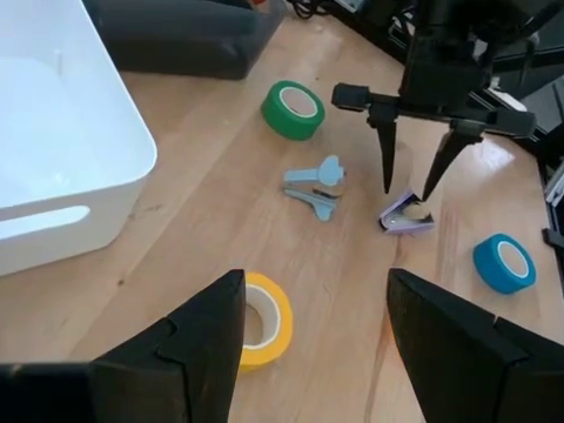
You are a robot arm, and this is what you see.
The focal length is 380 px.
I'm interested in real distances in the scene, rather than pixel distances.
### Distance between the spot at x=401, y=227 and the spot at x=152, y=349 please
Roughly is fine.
13 in

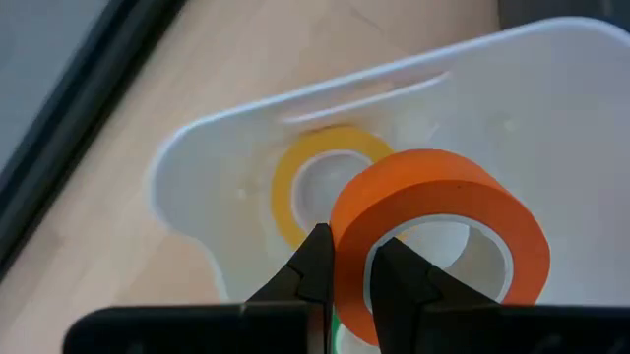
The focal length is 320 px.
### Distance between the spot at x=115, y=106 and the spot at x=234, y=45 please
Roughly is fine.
3 in

